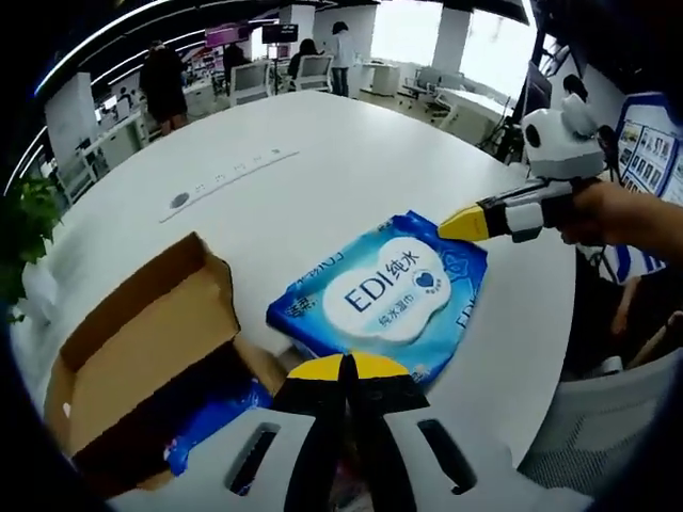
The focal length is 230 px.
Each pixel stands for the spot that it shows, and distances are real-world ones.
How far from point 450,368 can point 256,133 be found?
604 millimetres

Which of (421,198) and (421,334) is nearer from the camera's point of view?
(421,334)

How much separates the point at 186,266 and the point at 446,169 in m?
0.47

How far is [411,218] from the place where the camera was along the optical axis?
21.4 cm

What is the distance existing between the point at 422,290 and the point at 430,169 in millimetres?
322

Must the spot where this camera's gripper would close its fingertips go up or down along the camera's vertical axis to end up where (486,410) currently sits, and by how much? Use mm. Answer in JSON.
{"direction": "down", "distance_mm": 101}

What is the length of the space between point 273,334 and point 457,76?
454.5cm

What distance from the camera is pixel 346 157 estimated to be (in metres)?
0.40

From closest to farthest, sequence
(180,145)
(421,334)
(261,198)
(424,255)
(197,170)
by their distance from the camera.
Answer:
(421,334)
(424,255)
(261,198)
(197,170)
(180,145)

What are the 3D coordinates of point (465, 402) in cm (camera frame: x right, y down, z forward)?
(10.9, 13.9, 15.7)

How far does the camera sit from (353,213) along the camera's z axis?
0.30 m

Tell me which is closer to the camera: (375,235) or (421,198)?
(375,235)

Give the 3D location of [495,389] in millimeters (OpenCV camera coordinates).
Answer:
(148, 137, 161)

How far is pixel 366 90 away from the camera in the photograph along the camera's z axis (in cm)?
383.1

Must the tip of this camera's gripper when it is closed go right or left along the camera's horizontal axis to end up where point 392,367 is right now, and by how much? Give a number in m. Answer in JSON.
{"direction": "right", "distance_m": 0.021}

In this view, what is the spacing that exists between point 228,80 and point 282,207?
2590mm

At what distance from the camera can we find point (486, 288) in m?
0.24

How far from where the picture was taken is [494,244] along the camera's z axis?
0.932 feet

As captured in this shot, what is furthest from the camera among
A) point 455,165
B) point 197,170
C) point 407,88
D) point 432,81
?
point 407,88

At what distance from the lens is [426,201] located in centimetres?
33.1

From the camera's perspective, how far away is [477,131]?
2.04 metres

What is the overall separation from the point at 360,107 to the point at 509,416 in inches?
33.43

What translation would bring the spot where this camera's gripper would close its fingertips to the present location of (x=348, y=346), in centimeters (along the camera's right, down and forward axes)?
(0.2, 0.8, 1.2)

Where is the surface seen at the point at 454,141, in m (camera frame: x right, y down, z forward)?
(0.294, -0.317, 0.528)

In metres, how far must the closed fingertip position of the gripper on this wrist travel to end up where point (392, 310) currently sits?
0.04

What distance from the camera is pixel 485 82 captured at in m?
2.75

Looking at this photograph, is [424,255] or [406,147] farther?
[406,147]
